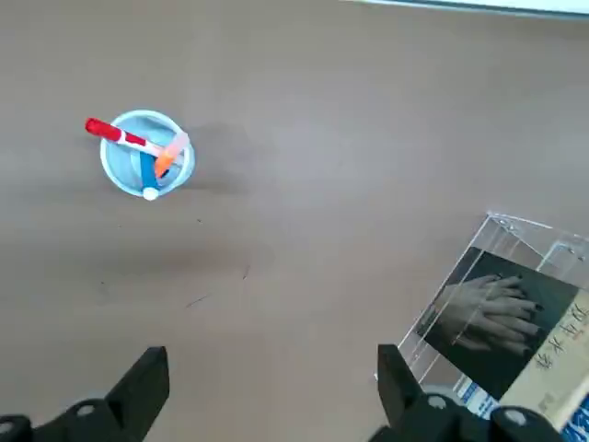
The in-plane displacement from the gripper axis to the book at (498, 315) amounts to 274 millimeters to the right and 103 millimeters down.
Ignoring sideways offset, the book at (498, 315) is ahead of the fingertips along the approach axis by 301 millimeters.
